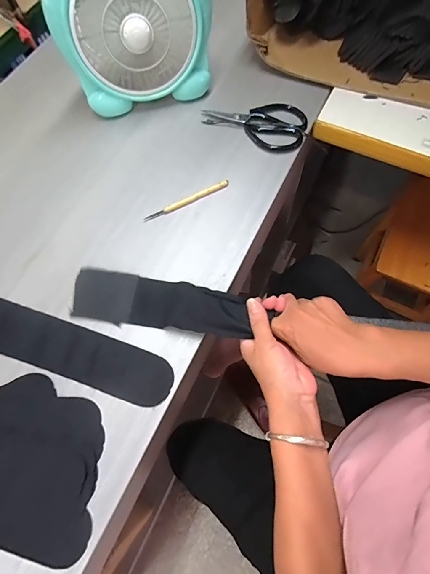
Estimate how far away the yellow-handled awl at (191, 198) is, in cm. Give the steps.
Edges: (144, 221), (228, 182)
Real span across the line of sight ≈ 15.0 cm
Apparent span = √((228 − 144)² + (221 − 182)²) = 93 px
Focal length ≈ 330 px
Distance from the camera = focal length × real span / apparent span = 330 × 15.0 / 93 = 53.2 cm
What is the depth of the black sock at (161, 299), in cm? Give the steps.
Edges: (74, 293), (249, 319)
Real span across the line of sight ≈ 24.5 cm
Apparent span = √((249 − 74)² + (319 − 293)²) = 177 px
Distance from the camera = focal length × real span / apparent span = 330 × 24.5 / 177 = 45.7 cm
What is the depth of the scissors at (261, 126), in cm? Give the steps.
Edges: (202, 123), (307, 123)
Real span across the line of sight ≈ 18.4 cm
Apparent span = 307 − 202 = 105 px
Distance from the camera = focal length × real span / apparent span = 330 × 18.4 / 105 = 57.8 cm
